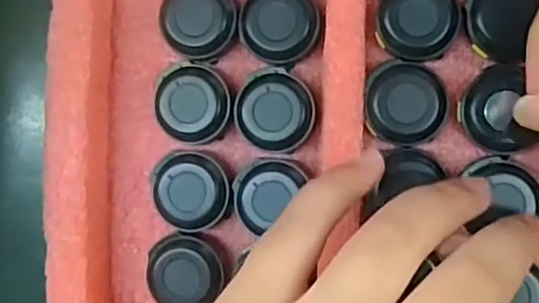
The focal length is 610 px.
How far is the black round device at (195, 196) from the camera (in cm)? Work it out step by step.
Edges: (190, 150), (190, 231)
True size ≈ 3.1 cm
Size in the image = 231 - 150 = 81 px
Distance from the camera = focal length · true size / size in the image = 610 · 3.1 / 81 = 23.3 cm
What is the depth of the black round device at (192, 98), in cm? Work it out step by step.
Edges: (192, 63), (192, 144)
True size ≈ 3.1 cm
Size in the image = 144 - 63 = 81 px
Distance from the camera = focal length · true size / size in the image = 610 · 3.1 / 81 = 23.3 cm
